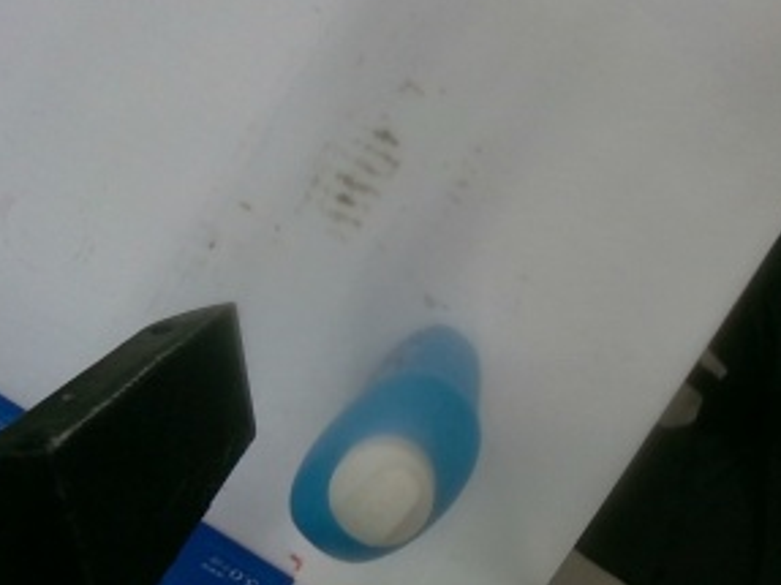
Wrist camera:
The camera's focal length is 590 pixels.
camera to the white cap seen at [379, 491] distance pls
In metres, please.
0.177

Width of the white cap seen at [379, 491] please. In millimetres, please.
31

